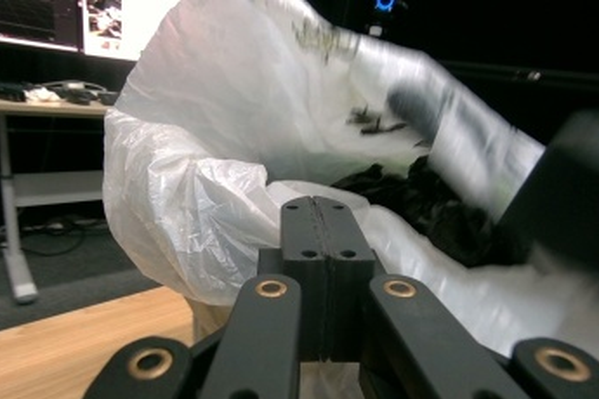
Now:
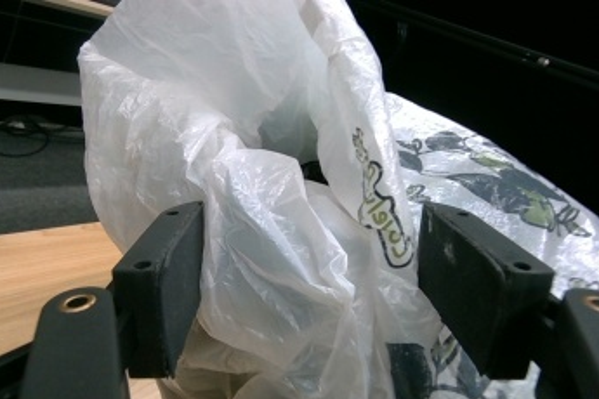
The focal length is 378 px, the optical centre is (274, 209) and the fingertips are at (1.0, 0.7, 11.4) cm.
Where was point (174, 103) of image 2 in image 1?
[164, 135]
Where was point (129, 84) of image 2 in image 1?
[133, 126]
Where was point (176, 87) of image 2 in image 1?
[171, 127]
